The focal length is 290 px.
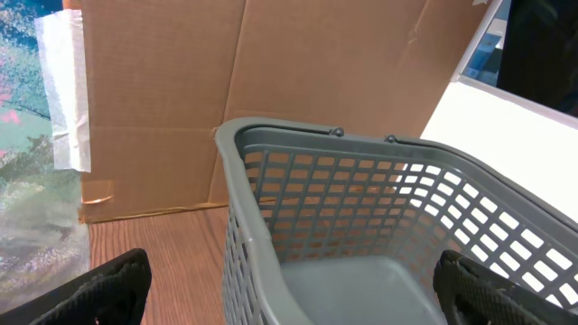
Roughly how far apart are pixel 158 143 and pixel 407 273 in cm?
49.8

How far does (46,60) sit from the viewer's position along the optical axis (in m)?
0.376

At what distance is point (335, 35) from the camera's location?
0.512 meters

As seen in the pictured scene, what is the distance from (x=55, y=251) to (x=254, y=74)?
417mm

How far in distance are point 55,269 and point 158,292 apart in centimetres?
15.9

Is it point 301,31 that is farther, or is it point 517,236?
point 301,31

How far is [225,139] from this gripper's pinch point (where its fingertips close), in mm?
213

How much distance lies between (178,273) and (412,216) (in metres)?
0.409

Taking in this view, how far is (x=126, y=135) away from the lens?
17.74 inches

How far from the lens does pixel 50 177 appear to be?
1.506 ft

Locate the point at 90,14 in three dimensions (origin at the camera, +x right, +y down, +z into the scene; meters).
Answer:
(-0.244, -0.180, 0.353)

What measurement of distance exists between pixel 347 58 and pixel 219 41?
9.53 inches

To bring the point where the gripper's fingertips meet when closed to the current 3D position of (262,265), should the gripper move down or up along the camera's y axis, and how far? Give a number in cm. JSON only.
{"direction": "down", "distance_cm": 2.6}

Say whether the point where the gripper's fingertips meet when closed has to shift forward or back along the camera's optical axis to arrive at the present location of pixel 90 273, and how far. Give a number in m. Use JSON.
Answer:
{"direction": "back", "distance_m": 0.021}

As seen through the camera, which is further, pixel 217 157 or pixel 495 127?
pixel 495 127

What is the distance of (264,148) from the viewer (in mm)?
357

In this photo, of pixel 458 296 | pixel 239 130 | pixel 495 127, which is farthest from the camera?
pixel 495 127

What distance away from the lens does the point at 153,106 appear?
0.443 m

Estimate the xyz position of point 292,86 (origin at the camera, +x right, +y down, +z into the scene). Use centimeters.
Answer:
(0.2, -13.8, 52.9)

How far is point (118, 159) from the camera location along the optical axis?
46.5 centimetres

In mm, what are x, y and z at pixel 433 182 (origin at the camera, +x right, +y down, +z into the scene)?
(245, 35, 505)

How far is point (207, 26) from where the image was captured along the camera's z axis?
1.361 ft

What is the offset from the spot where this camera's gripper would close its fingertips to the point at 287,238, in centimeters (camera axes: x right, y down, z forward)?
(-0.5, 8.4, 35.9)

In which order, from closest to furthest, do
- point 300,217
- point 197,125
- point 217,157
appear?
point 300,217, point 197,125, point 217,157

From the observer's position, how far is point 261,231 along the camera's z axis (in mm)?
192

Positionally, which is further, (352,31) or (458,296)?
(352,31)

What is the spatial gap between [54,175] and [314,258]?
44.2 cm
